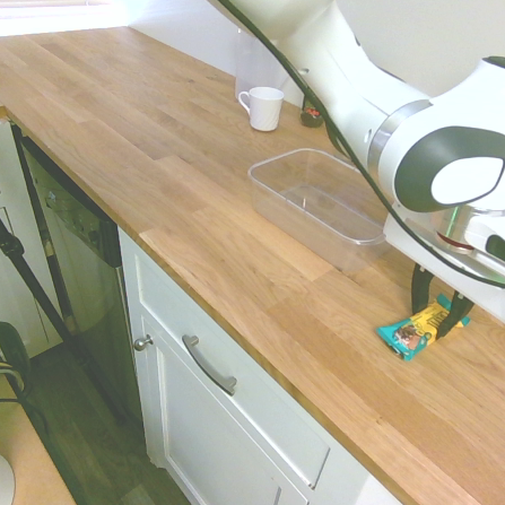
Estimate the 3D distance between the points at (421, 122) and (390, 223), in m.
0.22
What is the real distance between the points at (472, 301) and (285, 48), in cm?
35.4
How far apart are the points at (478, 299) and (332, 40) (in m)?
0.32
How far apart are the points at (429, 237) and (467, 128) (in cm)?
19.1
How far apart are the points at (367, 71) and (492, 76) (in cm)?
11.2
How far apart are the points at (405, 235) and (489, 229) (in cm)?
13.1
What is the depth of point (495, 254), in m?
0.44
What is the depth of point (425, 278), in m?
0.56
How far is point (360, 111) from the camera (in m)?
0.43
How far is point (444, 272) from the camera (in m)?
0.52
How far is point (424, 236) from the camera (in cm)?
53.4
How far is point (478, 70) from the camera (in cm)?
38.8
